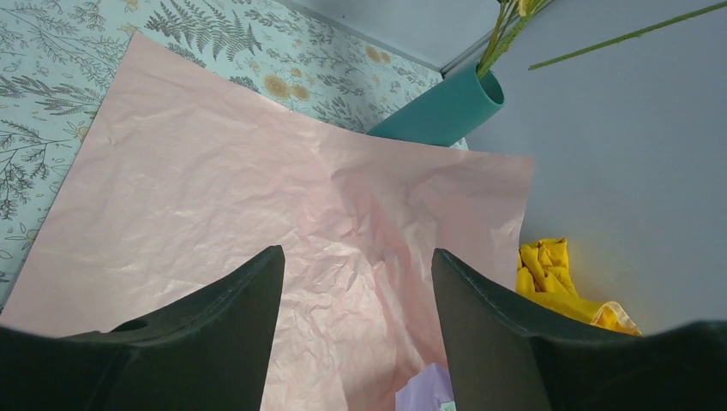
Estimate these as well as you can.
How far away does the surface at (452, 194) sit from the point where this was shot? Tell me briefly.
Estimated at 48.8 centimetres.

Can you measure the surface at (690, 31) to the surface at (113, 71)? Tell me briefly.
About 88.2 centimetres, straight-line.

For the log: distance between the surface at (118, 223) and the surface at (452, 194)? Tell me briefly.
roughly 37.4 centimetres

Estimate how far the surface at (591, 111) lies from the surface at (297, 40) in the physical scene. Answer in a sentence.
My estimate is 59.5 centimetres.

which is deeper the surface at (108, 44) or the surface at (297, 40)
Tell me briefly.
Looks like the surface at (297, 40).

How far into the scene is the surface at (591, 111), counting from the camera? Tell me briefly.
Approximately 74.2 centimetres.

